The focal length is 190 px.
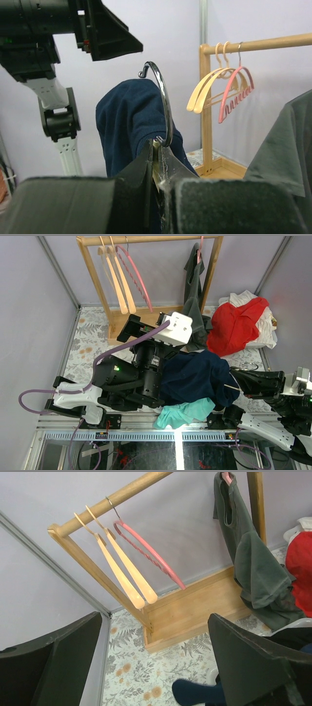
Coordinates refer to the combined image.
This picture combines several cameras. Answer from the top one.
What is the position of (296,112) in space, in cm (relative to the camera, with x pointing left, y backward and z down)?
(-25.2, -34.2, -1.2)

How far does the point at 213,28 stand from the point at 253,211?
1120 mm

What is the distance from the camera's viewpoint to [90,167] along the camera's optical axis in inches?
37.10

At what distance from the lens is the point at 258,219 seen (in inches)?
1.17

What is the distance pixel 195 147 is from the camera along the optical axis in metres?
1.214

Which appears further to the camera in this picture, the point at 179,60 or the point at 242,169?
the point at 179,60

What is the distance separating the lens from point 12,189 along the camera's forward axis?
787 mm

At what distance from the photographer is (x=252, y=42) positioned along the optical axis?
0.570 meters

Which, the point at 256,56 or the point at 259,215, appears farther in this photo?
the point at 256,56

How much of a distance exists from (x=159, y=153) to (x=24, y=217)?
87 millimetres

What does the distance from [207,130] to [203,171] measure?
7.85 inches

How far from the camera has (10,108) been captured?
737 millimetres

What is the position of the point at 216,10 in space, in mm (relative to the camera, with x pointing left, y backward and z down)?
(-299, -958, -554)

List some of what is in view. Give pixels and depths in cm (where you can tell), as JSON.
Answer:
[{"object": "metal hook", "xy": [164, 102]}, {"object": "t-shirt", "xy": [127, 126], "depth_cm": 18.6}, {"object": "cream hanger", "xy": [157, 168]}]

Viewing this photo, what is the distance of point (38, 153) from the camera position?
817mm

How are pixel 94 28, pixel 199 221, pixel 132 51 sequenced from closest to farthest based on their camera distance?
pixel 199 221 < pixel 94 28 < pixel 132 51

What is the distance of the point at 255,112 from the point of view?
870 millimetres

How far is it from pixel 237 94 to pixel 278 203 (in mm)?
642
